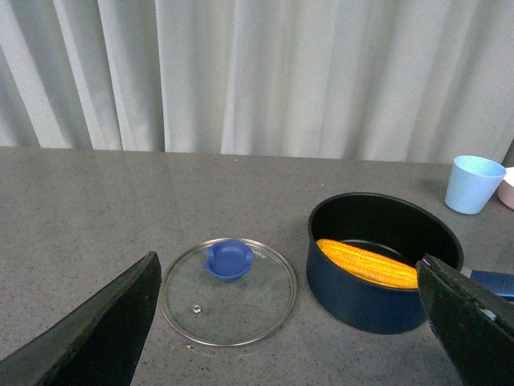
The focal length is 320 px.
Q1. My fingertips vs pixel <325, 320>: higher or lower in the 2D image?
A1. Higher

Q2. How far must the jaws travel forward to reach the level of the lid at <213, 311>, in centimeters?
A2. 17.8 cm

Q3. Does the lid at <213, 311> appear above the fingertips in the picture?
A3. No

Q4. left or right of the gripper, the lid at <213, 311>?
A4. Left

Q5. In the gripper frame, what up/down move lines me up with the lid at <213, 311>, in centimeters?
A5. Down: 23.1 cm

